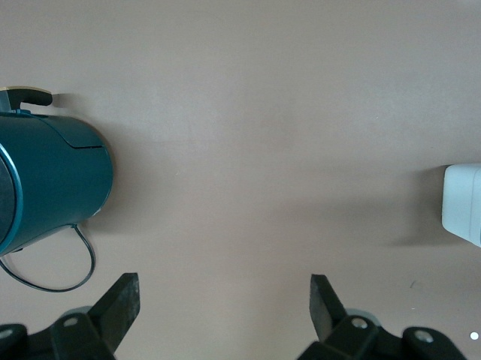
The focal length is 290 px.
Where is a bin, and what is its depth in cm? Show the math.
Pixel: (462, 203)
Edge pixels: (461, 164), (461, 237)
Apparent size = 237 − 164 = 73 px
Physical size ≈ 14.0 cm
Distance from the camera = focal length × physical size ÷ apparent size = 290 × 14.0 ÷ 73 = 55.6 cm
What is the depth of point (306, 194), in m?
0.621
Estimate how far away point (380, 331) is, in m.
0.104
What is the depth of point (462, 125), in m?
0.589
